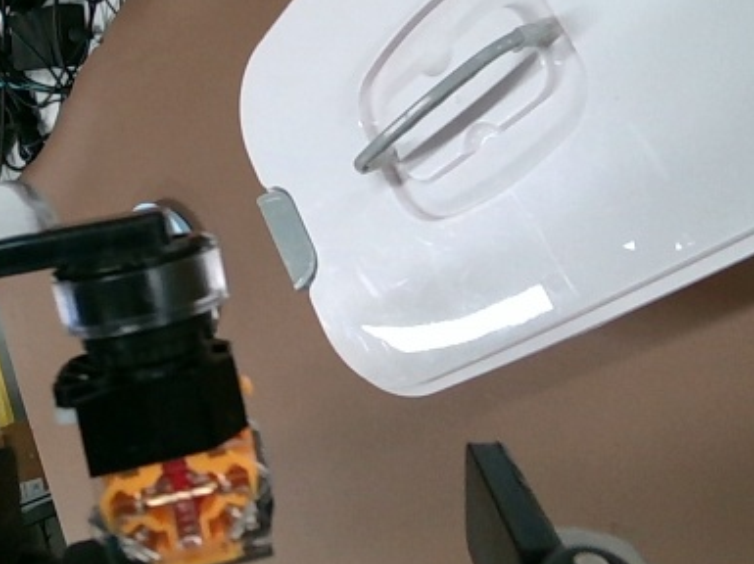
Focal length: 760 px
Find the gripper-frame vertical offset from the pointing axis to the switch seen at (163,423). 11 mm up.
